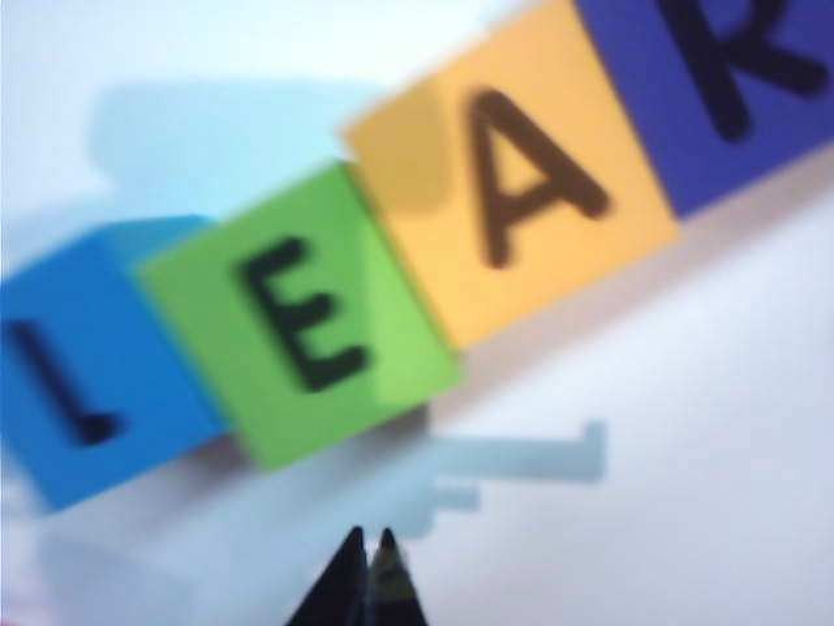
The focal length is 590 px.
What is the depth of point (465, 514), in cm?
18.6
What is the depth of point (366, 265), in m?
0.12
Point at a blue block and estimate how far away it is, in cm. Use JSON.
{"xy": [102, 401], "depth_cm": 12.7}
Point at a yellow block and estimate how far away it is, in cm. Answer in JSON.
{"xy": [531, 84], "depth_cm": 10.9}
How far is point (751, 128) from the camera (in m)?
0.11
